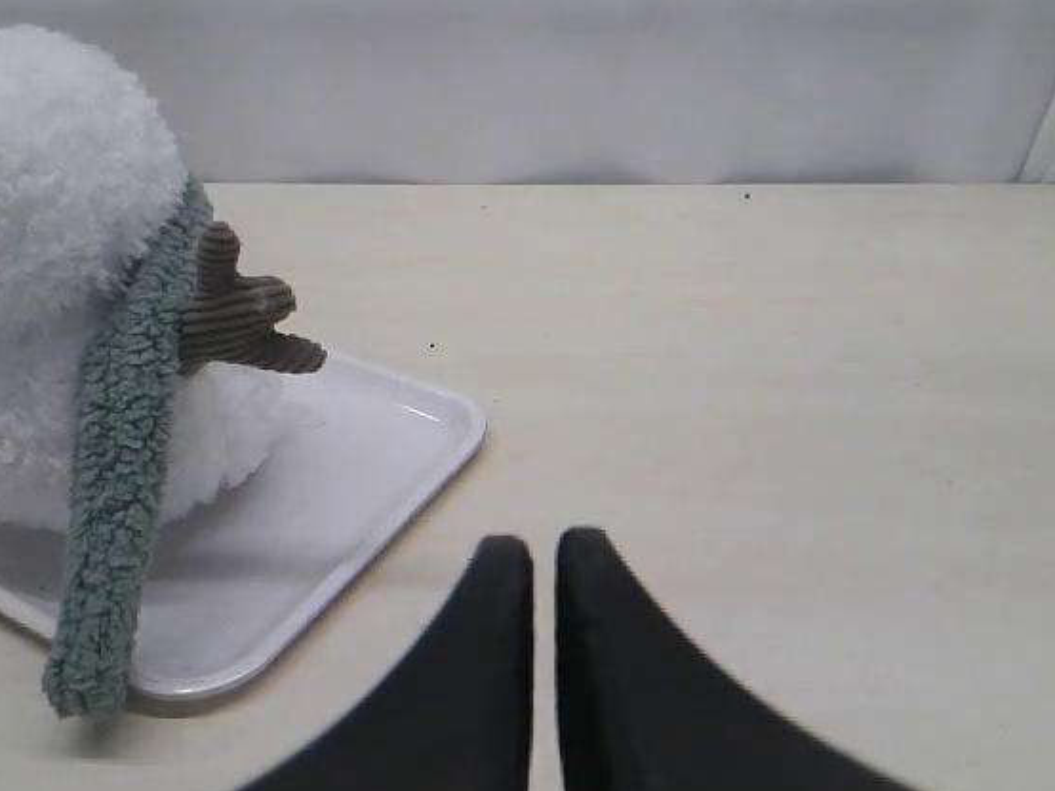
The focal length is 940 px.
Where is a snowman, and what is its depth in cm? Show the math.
Position in the image: (58, 218)
Edge pixels: (92, 46), (92, 713)
Apparent size = 713 - 46 = 667 px
Physical size ≈ 22.1 cm
Distance = focal length · physical size / apparent size = 940 · 22.1 / 667 = 31.1 cm
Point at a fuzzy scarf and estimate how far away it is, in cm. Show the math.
Position in the image: (130, 366)
Edge pixels: (72, 715), (156, 234)
Apparent size = √((156 - 72)² + (715 - 234)²) = 488 px
Physical size ≈ 15.9 cm
Distance = focal length · physical size / apparent size = 940 · 15.9 / 488 = 30.6 cm
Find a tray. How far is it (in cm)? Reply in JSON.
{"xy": [248, 570], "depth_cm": 37.2}
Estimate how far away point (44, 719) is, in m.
0.316
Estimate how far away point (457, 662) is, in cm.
8.4
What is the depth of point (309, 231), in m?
0.623
